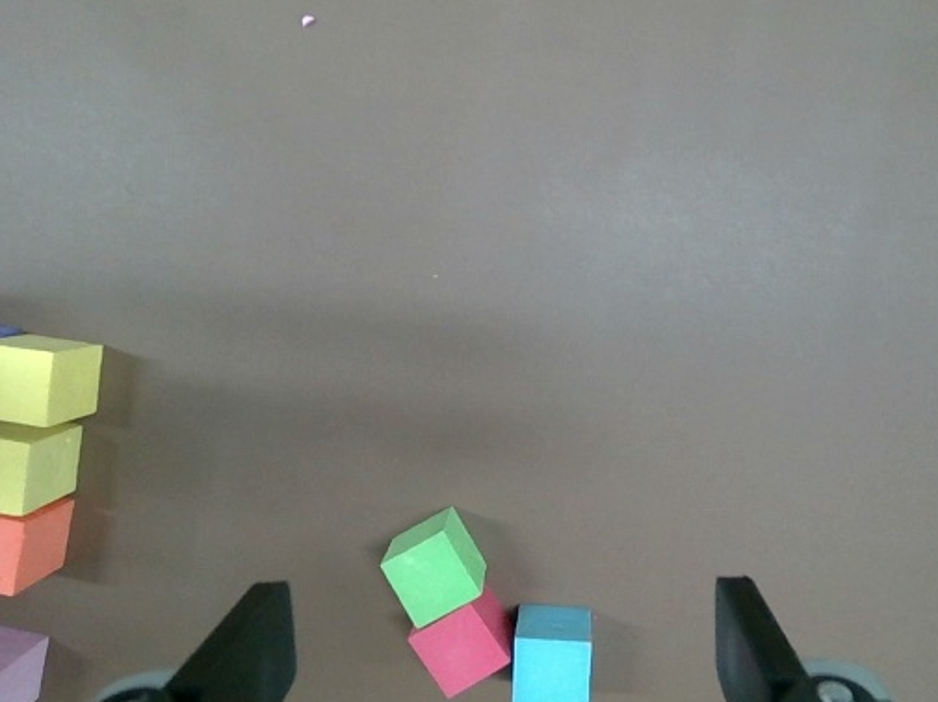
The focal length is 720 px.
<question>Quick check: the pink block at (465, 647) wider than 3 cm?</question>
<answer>yep</answer>
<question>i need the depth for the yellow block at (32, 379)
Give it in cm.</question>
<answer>54.7</answer>
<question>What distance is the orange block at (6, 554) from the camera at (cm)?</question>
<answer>56.3</answer>
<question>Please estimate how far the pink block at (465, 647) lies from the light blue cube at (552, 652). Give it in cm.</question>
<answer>6.9</answer>
